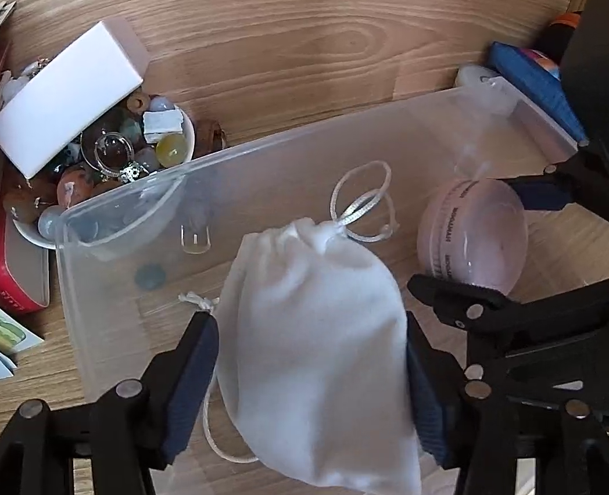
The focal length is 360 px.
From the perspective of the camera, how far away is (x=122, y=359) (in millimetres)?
156

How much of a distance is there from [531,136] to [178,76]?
225 millimetres

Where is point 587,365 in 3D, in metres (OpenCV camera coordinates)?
(0.086, 0.038, 0.079)

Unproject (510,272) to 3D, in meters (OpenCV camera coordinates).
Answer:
(0.103, 0.014, 0.157)

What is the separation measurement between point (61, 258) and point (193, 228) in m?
0.072

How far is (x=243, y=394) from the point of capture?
0.107 metres

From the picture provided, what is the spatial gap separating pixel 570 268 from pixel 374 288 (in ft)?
0.639

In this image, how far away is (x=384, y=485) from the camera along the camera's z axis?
0.088 metres

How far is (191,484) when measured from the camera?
129 mm

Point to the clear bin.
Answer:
(118,203)

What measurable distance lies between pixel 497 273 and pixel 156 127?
182mm

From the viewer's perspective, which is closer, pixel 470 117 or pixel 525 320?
pixel 525 320

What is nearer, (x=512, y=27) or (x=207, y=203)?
(x=207, y=203)

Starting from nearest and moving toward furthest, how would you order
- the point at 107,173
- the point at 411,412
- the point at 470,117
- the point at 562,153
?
the point at 411,412 → the point at 107,173 → the point at 562,153 → the point at 470,117

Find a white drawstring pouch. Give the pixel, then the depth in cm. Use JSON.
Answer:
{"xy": [322, 348], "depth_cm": 10.4}

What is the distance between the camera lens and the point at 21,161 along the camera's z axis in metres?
0.116

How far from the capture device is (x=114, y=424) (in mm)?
64

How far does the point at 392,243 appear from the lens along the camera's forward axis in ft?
0.675

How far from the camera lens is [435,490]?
0.431ft
